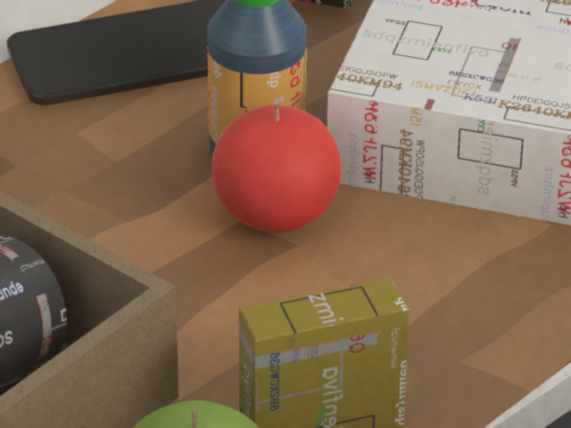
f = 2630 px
[request] what's the real distance the spot at (17,325) to the phone near (113,53)
[reply] 0.33 m
[request] Tell me if the phone near (113,53) is farther away than the box near (326,358).
[reply] yes
[request] Which of the spot at (99,86) or the spot at (368,313) is the shorter distance from the camera?
[reply] the spot at (368,313)
[request] Estimate depth: the spot at (88,6).
[reply] 1.68 m
[request] I want to know how far the spot at (300,312) is from the camera.
[reply] 1.31 m
[request] the spot at (376,37) further than 0.6 m from cam
[reply] yes
[request] what's the real distance the box near (326,358) to the spot at (368,313)
[reply] 0.03 m
[request] Is the spot at (285,362) less than 2 m away from where the picture was taken?
[reply] yes
